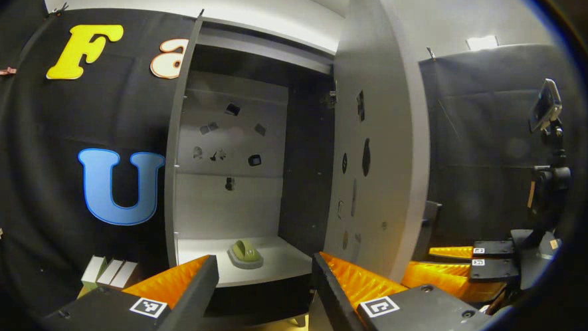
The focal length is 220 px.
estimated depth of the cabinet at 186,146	23.2 in
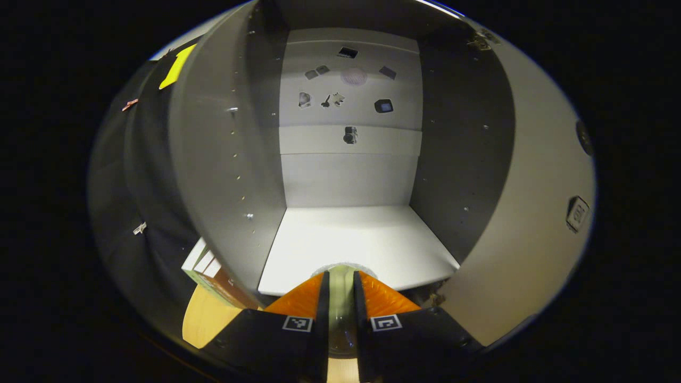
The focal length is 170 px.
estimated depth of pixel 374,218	16.3 in
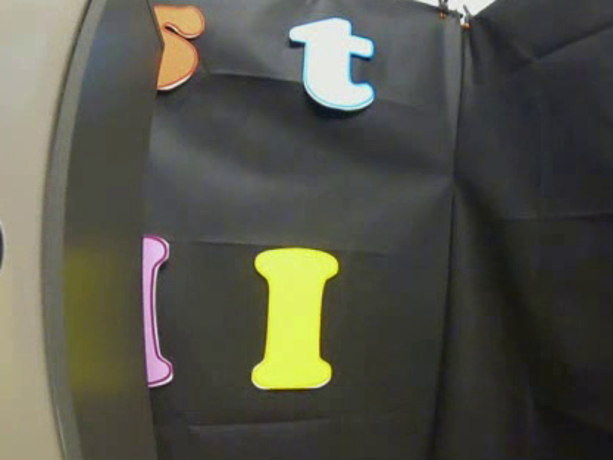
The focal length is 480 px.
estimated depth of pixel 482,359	33.6 in
